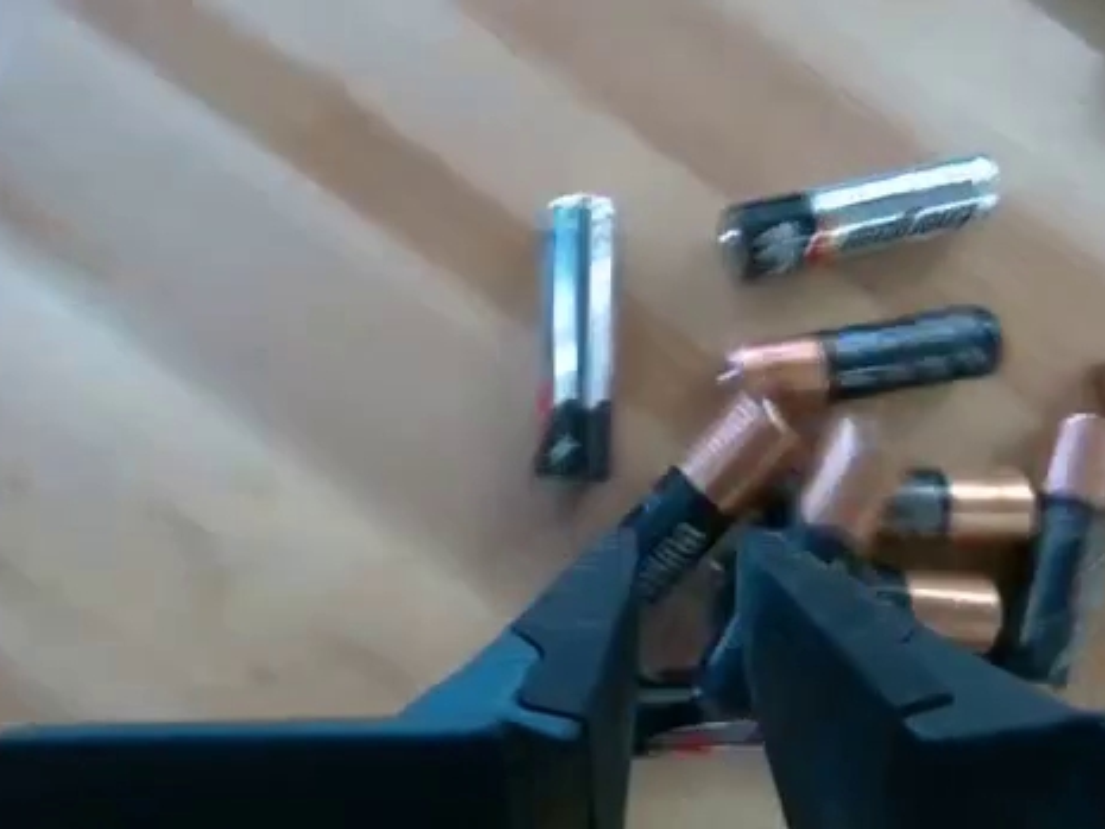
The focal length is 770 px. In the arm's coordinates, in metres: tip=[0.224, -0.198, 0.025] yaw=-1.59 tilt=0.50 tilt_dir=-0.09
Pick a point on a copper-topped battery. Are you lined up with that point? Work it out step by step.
Copper-topped battery: pixel (711, 476)
Where the gripper would land: (681, 557)
Offset right in the image ≈ 0.005 m
Offset up in the image ≈ 0.014 m
Image right, in the arm's axes = (cos(yaw), sin(yaw)) = (cos(-1.59), sin(-1.59)) = (-0.019, -1.000)
Image up, in the arm's axes = (-sin(yaw), cos(yaw)) = (1.000, -0.019)
Move = offset right * image right + offset up * image up = 0.005 * (-0.019, -1.000) + 0.014 * (1.000, -0.019) = (0.014, -0.005) m
New position = tip + move = (0.224, -0.198) + (0.014, -0.005) = (0.238, -0.203) m
Distance to move = sqrt(0.014^2 + (-0.005)^2) = 0.015 m
Lined up (within 0.02 m)? 0.015 < 0.02, so yes
